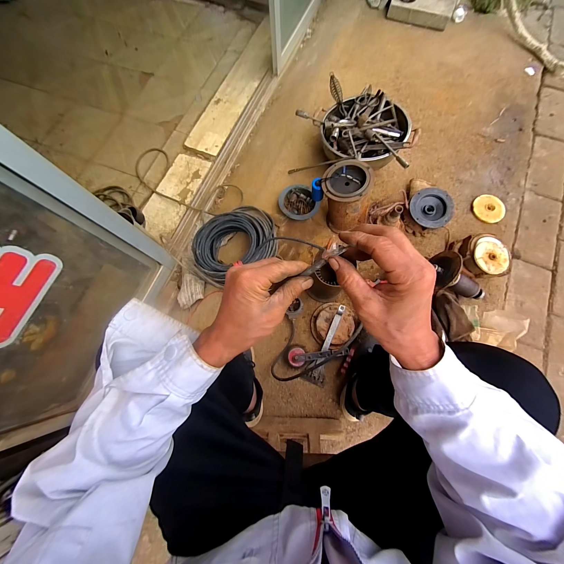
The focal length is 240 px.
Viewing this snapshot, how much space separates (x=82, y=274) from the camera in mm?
610

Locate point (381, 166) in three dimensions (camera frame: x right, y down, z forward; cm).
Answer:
(35.5, -41.5, 84.6)

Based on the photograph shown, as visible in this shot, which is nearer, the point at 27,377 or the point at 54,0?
the point at 27,377

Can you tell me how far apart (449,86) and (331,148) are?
0.723m

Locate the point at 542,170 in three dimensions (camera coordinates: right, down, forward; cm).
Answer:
(101.2, -43.2, 92.0)

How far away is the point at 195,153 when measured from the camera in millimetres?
1030

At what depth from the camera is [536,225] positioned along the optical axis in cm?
86.2

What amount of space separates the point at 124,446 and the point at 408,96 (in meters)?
1.447

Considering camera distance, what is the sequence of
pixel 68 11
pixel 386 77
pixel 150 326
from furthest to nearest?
pixel 68 11
pixel 386 77
pixel 150 326

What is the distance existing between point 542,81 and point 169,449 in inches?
73.48

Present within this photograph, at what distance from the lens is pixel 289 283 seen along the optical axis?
27.2 cm

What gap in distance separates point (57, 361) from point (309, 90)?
53.13 inches

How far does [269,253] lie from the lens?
77.7 centimetres

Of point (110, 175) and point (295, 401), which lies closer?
point (295, 401)

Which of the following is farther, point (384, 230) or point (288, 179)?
point (288, 179)

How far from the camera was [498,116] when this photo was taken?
1007 millimetres

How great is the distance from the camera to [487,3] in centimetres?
116.1

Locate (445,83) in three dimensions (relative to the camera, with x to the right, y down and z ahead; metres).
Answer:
(0.728, -0.883, 1.050)

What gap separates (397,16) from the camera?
1159mm

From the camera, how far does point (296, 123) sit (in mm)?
1006

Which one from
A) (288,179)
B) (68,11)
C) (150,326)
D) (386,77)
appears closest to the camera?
(150,326)

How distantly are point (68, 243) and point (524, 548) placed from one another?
38.82 inches

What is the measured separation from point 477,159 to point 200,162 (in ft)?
3.690
